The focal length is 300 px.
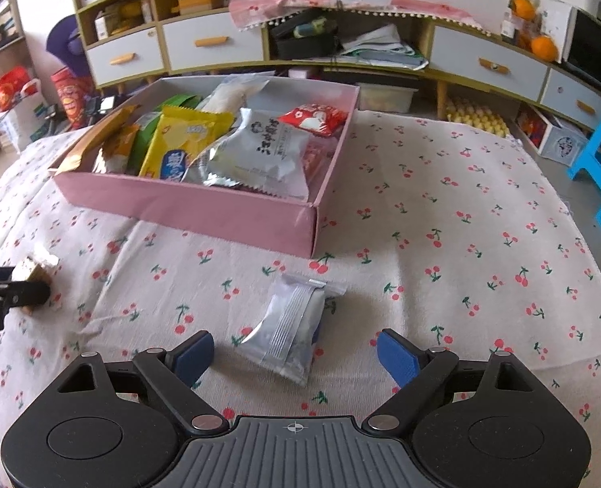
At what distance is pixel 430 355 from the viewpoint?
0.092 meters

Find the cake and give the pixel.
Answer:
(36, 272)

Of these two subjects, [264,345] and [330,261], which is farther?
[330,261]

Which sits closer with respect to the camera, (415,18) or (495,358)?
(495,358)

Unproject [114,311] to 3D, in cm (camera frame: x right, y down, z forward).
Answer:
(-12.2, 4.2, 16.6)

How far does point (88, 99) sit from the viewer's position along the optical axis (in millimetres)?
1047

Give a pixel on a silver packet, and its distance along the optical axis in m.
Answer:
(292,320), 0.150 m

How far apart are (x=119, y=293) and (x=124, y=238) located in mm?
49

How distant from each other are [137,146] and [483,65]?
3.567 ft

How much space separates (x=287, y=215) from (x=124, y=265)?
0.406ft

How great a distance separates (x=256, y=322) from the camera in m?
0.164

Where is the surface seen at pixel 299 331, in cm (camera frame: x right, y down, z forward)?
(0.0, 4.4, 14.7)

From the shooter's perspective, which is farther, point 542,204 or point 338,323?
point 542,204

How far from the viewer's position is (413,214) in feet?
0.721

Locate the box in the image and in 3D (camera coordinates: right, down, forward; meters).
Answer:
[215, 210], at (-0.053, -0.022, 0.183)

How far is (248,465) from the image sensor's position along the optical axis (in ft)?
0.137

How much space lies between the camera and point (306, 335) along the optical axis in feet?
0.483

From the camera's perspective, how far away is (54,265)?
18.7 cm

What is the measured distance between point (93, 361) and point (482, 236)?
0.250m

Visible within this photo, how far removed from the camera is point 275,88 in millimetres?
304
